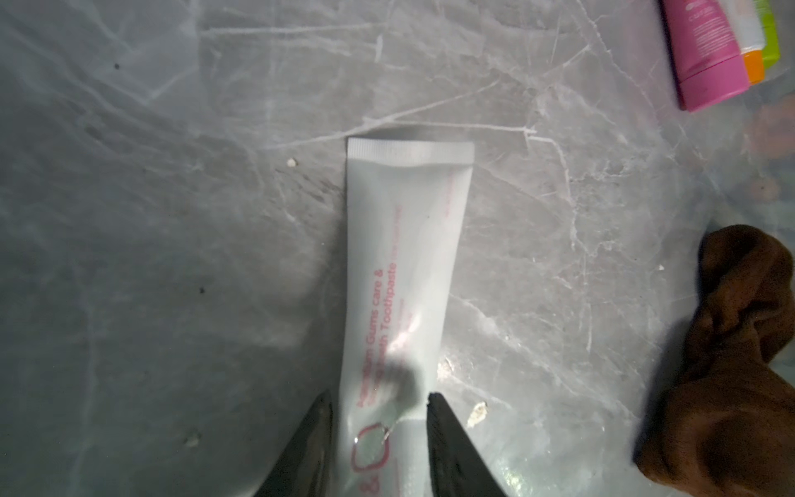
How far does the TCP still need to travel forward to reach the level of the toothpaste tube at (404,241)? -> ~32mm.
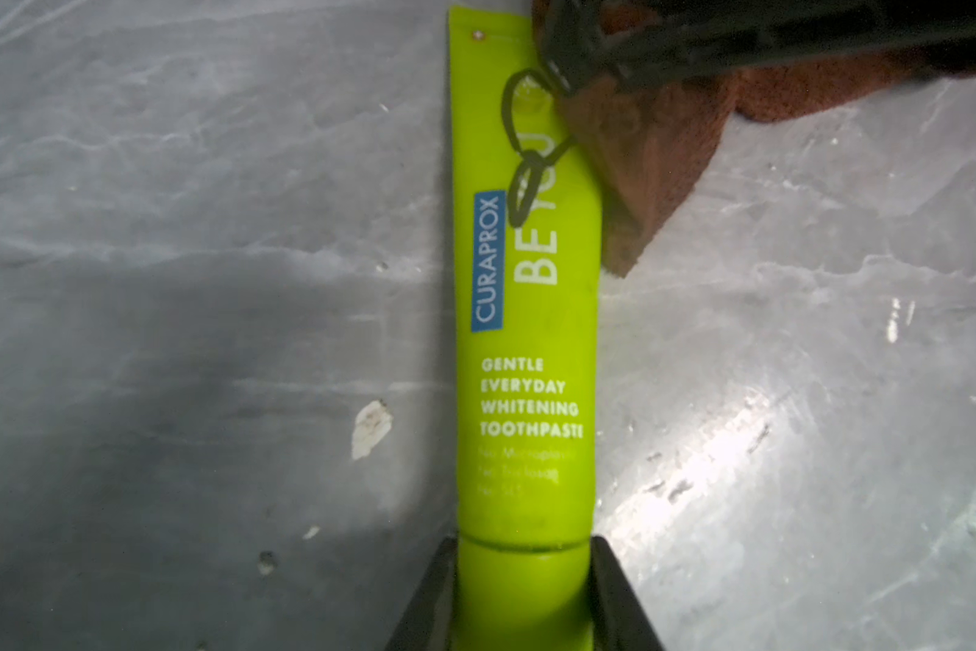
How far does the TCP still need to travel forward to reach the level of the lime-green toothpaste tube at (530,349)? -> ~14mm.
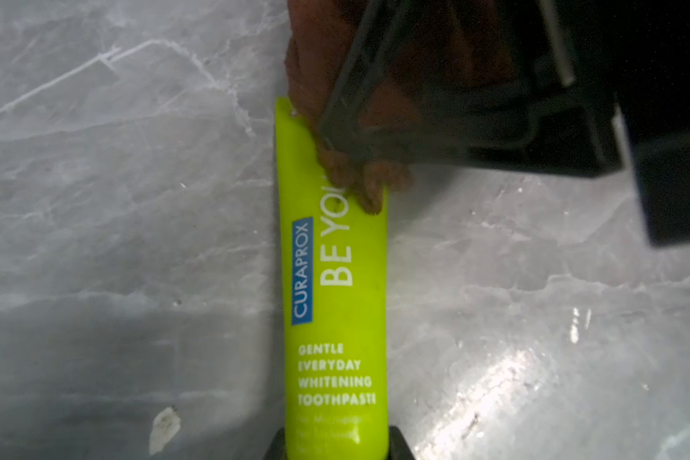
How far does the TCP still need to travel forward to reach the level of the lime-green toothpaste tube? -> ~9mm.
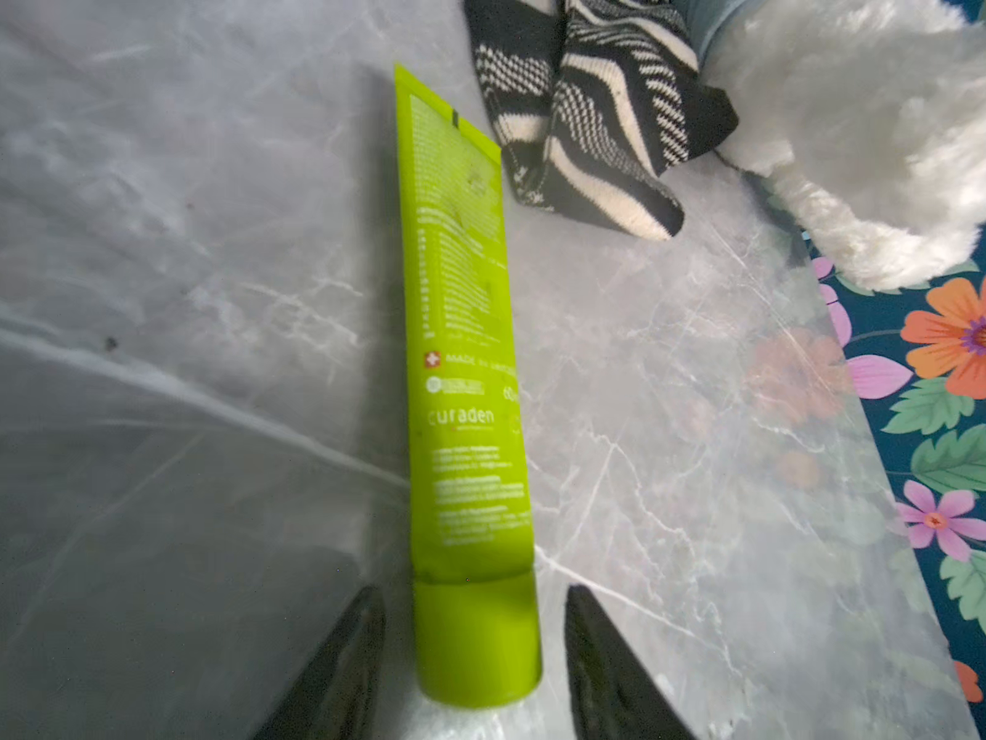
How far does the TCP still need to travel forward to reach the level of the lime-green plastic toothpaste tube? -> ~24mm.
